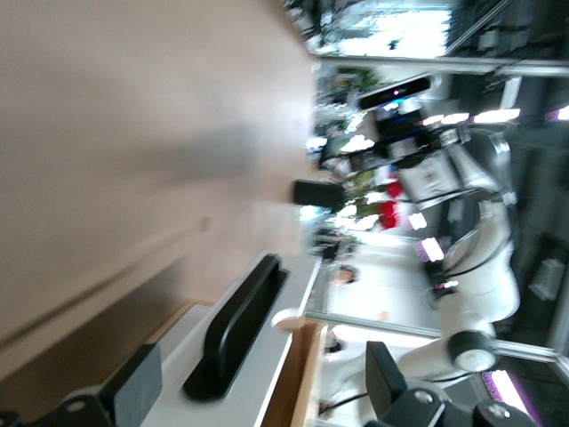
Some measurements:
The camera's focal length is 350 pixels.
Q1. Quick check: how far is the surface at x=77, y=146 from the surface at x=262, y=134?
A) 434.7 centimeters
B) 56.9 centimeters
C) 220.7 centimeters
D) 112.1 centimeters
A1. B)

Q2. Please give distance of the surface at x=16, y=155 from the surface at x=293, y=208.
A) 117.0 centimeters
B) 234.2 centimeters
A2. A)

Q3. The surface at x=192, y=410 or the surface at x=77, y=146, farther from camera?
A) the surface at x=77, y=146
B) the surface at x=192, y=410
A3. A)

Q4. What distance is there between the surface at x=92, y=171 and the surface at x=192, y=410?
A) 22.0 centimeters
B) 92.8 centimeters
C) 10.7 centimeters
D) 45.2 centimeters
A4. A)

